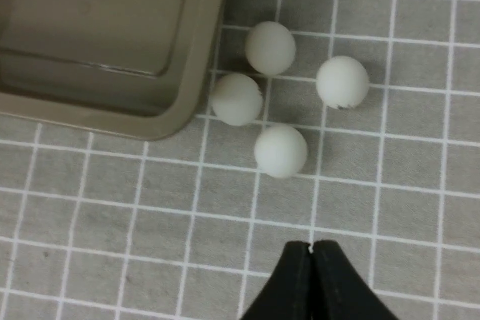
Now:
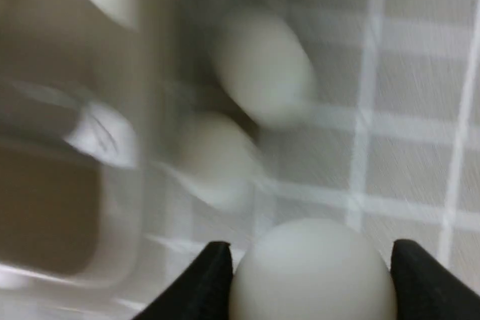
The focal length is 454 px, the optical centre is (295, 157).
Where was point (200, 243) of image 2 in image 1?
[215, 164]
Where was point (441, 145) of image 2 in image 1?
[372, 87]
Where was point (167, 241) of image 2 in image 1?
[191, 164]
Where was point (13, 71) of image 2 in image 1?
[98, 52]
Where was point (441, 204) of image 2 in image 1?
[375, 126]
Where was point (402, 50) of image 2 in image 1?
[344, 31]
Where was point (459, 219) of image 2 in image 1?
[388, 135]
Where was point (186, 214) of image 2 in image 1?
[206, 144]
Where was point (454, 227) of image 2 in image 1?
[385, 141]
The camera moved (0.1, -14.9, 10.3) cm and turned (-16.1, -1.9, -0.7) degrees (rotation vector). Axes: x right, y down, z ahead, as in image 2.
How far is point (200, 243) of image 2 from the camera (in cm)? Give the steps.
Same point in image 1: (215, 164)
Lens distortion: small
Corrected for the turn = (215, 164) rotated by (16.1, 1.9, 0.7) degrees = (229, 33)
Shift in y = 33 - 243 = -210 px
Pixels from centre = 33 - 157 = -124 px
Depth = (focal length * move down - pixels from centre * move ahead) / shift = (454 * (-14.9) - (-124) * 10.3) / (-210) = (-6764.6 - (-1277.2)) / (-210) = -5487.4 / (-210) = 26.1 cm
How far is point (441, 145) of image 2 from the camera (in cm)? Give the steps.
Same point in image 1: (372, 87)
Lens distortion: small
Corrected for the turn = (372, 87) rotated by (16.1, 1.9, 0.7) degrees = (397, -53)
Shift in y = -53 - 145 = -198 px
Pixels from centre = -53 - 157 = -210 px
Depth = (focal length * move down - pixels from centre * move ahead) / shift = (454 * (-14.9) - (-210) * 10.3) / (-198) = (-6764.6 - (-2163)) / (-198) = -4601.6 / (-198) = 23.2 cm
